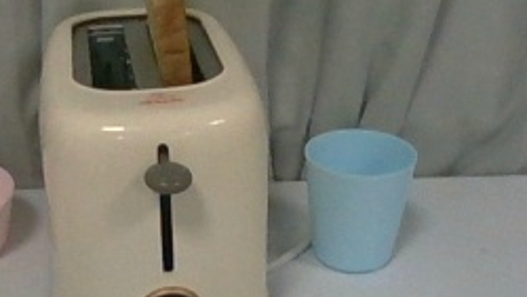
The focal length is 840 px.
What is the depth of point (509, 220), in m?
0.666
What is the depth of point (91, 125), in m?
0.446
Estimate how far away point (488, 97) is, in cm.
67.6
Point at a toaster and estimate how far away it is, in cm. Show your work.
Pixel: (152, 165)
Opposite edges: (46, 181), (267, 177)
Apparent span = √((267 - 46)² + (181 - 177)²) = 221 px
Actual span ≈ 12.5 cm
Depth = focal length × actual span / apparent span = 840 × 12.5 / 221 = 47.5 cm
